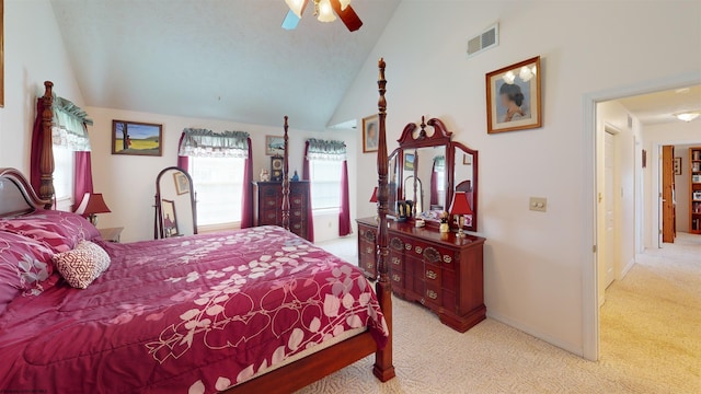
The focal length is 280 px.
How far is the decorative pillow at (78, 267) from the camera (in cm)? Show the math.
Edge pixels: (63, 279), (101, 246)
True size: about 27.5 cm
Size in pixels = sqrt((101 - 63)^2 + (279 - 246)^2) = 50 px
Depth = focal length * true size / size in pixels = 280 * 27.5 / 50 = 154.0 cm
